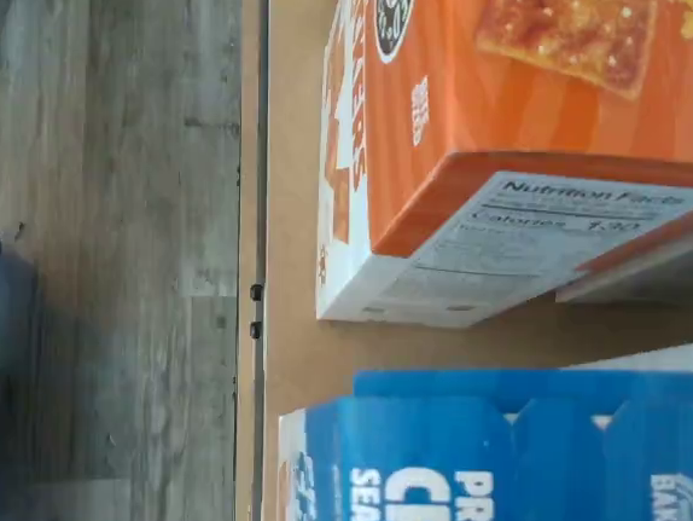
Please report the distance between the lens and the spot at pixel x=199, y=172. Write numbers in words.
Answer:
one hundred nine centimetres
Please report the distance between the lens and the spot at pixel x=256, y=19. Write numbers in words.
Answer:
one hundred ten centimetres
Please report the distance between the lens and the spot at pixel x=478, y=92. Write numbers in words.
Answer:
fourteen centimetres
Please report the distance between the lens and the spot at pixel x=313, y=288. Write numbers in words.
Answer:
thirty-four centimetres
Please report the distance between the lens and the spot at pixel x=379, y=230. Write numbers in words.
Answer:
twenty centimetres
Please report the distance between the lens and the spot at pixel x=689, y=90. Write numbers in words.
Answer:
fourteen centimetres
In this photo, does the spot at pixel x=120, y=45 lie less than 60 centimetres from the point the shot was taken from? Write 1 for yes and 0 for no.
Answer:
0
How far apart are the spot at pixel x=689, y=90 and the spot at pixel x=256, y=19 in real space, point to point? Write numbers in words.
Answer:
one hundred three centimetres
